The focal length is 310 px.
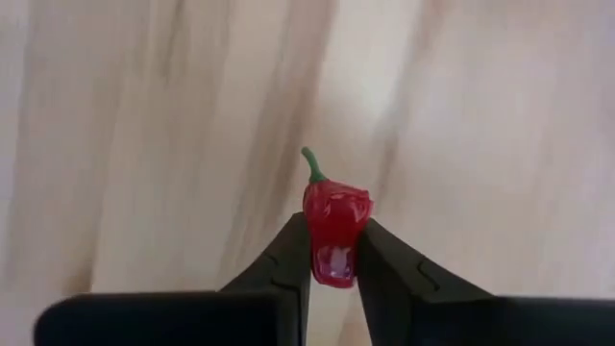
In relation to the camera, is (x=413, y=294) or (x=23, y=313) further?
(x=23, y=313)

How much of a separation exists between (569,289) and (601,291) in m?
0.017

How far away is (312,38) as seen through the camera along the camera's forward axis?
0.147 metres

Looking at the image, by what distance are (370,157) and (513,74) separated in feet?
0.263

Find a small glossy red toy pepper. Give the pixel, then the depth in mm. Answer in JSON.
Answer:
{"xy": [335, 229], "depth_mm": 93}

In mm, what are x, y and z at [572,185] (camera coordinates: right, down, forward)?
(137, 5, 160)

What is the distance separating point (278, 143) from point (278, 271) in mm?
97

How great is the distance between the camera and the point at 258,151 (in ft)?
0.512

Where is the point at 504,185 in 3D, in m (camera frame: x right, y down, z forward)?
(0.102, 0.006, 0.160)

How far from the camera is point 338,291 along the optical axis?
16.9 centimetres

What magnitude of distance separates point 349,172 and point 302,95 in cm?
4.5

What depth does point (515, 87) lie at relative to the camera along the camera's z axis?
5.97 inches

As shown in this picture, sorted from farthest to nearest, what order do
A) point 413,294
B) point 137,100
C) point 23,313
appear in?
point 23,313 > point 137,100 > point 413,294

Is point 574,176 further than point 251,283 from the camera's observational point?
Yes

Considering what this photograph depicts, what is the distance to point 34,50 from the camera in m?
0.147

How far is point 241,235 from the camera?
16.4 cm

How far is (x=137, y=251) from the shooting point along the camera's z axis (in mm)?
167

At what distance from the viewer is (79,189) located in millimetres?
160
